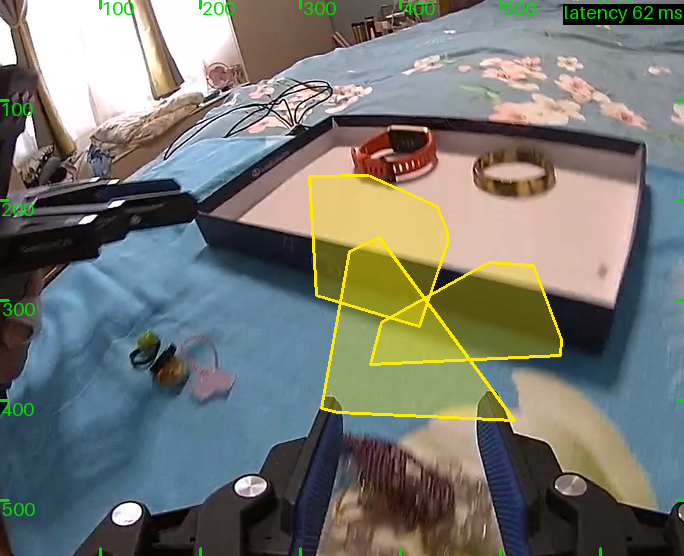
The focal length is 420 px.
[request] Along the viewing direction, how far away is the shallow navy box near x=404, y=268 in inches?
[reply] 8.0
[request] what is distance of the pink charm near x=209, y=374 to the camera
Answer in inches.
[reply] 8.6
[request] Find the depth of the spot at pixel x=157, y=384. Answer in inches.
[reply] 8.8
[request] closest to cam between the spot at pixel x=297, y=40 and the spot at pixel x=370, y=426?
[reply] spot at pixel x=370, y=426
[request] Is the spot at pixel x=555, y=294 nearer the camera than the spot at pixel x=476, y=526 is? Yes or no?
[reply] No
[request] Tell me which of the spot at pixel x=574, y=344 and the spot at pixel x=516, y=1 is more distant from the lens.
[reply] spot at pixel x=516, y=1
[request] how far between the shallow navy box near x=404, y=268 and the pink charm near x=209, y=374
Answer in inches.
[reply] 4.7
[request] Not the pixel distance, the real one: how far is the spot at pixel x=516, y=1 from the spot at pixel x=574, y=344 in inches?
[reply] 76.9
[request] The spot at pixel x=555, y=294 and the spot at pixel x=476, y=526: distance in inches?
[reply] 3.8
